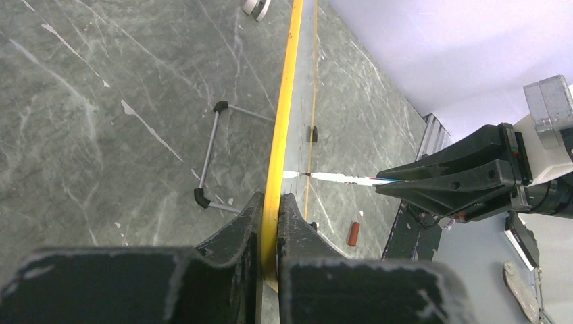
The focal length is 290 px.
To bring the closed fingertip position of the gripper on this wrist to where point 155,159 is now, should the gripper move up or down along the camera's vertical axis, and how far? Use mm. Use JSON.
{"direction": "up", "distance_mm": 22}

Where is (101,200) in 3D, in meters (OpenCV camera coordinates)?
(-0.183, 0.037, 0.286)

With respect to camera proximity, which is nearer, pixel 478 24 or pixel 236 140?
pixel 236 140

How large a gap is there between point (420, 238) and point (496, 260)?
323 mm

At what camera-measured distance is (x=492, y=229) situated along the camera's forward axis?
781mm

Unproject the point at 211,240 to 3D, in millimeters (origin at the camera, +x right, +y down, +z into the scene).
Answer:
(-21, 22, 84)

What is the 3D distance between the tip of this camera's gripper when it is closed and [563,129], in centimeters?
20.3

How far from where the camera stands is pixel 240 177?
0.385 meters

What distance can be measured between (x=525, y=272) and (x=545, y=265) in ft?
0.360

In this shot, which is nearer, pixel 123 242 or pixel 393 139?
pixel 123 242

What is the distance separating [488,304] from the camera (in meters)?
0.631

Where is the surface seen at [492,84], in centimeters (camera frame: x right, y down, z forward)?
(51.3, -19.6, 71.3)

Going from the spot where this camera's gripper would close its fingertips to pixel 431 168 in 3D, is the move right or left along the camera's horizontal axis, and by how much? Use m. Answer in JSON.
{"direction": "right", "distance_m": 0.155}

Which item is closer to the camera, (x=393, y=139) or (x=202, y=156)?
(x=202, y=156)

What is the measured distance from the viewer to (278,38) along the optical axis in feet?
1.797

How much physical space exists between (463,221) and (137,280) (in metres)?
0.346

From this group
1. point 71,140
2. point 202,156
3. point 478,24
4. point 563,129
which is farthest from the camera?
point 478,24

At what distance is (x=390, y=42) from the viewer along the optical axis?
0.772m

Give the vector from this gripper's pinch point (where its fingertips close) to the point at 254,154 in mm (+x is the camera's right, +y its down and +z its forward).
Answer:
(-38, -31, 263)

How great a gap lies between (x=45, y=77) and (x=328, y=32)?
1.804 feet

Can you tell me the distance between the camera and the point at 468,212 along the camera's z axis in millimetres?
299

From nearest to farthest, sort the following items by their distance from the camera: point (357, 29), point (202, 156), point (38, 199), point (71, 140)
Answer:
point (38, 199), point (71, 140), point (202, 156), point (357, 29)

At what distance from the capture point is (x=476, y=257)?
2.214 feet

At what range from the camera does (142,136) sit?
0.332 metres

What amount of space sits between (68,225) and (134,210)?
5.6cm

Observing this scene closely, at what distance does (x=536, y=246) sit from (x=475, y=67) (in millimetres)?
589

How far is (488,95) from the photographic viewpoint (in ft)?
2.407
